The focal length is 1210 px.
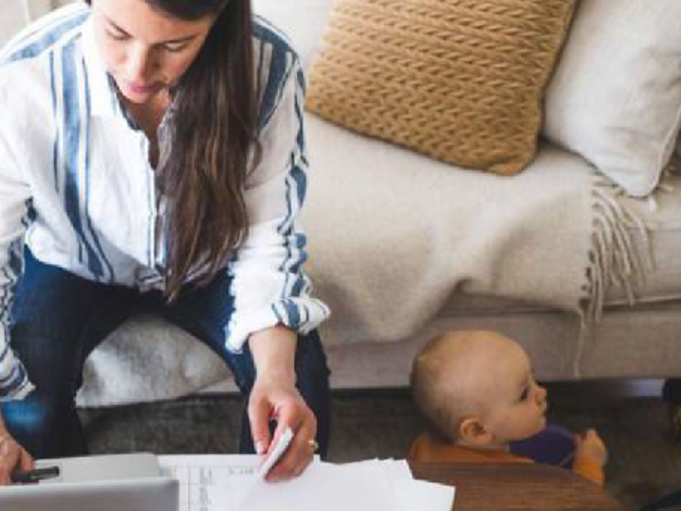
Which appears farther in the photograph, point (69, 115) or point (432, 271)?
point (432, 271)

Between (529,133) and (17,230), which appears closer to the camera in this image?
(17,230)

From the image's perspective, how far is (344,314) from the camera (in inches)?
59.5

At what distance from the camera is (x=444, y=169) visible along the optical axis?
1.60m

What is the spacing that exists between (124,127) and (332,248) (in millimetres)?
411

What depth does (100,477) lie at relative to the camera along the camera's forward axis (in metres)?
1.03

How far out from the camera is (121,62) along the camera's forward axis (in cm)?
100

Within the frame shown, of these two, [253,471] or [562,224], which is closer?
[253,471]

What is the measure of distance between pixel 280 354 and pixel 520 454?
538mm

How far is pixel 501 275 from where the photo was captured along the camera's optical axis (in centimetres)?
152

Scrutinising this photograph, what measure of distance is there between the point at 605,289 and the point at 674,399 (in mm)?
317

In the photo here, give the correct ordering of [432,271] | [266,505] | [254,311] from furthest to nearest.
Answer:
[432,271] → [254,311] → [266,505]

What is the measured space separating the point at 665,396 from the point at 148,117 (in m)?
0.96

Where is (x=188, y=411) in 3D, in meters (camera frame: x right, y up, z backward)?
(-0.22, -0.23, -1.76)

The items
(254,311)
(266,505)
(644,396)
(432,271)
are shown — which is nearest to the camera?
(266,505)

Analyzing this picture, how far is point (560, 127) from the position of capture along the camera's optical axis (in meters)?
1.61

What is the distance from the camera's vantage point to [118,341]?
4.73ft

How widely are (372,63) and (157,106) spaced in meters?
0.47

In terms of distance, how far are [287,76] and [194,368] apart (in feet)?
1.47

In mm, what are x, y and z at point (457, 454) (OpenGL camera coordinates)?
(137, -235, -1452)

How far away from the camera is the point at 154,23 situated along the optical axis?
944 millimetres

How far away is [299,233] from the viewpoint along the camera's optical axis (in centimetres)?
128

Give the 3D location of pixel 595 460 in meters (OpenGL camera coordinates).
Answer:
(0.32, -0.26, -1.56)
